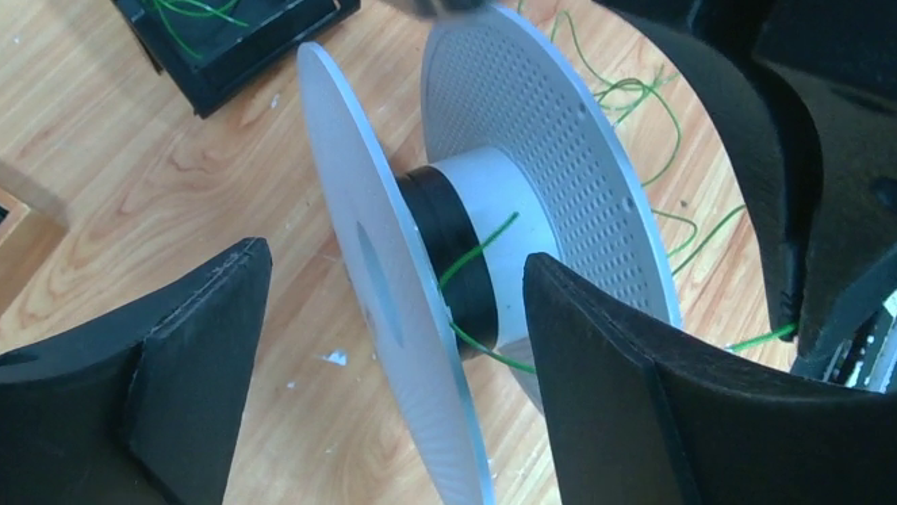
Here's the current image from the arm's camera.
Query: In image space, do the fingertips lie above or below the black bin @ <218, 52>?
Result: In the 2D image, the fingertips are below the black bin @ <218, 52>.
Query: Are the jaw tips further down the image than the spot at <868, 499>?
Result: No.
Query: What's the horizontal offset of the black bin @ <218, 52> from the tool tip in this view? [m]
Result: I'd say 0.103 meters left.
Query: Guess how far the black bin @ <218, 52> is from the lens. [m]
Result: That's 0.323 meters.
